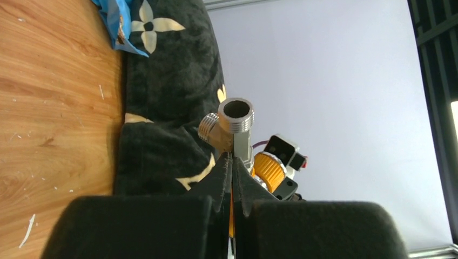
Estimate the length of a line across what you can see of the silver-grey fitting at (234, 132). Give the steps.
Actual size ≈ 3.5 cm
Edges: (221, 152), (252, 106)
Size in the image = √((252 − 221)² + (152 − 106)²) = 55 px
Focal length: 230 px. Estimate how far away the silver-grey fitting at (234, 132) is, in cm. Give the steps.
Distance = focal length × actual size / size in the image = 230 × 3.5 / 55 = 14.6 cm
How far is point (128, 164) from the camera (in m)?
0.418
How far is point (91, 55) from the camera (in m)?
0.403
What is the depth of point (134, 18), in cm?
54.9
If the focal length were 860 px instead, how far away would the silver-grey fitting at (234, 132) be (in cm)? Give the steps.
Distance = focal length × actual size / size in the image = 860 × 3.5 / 55 = 54.7 cm
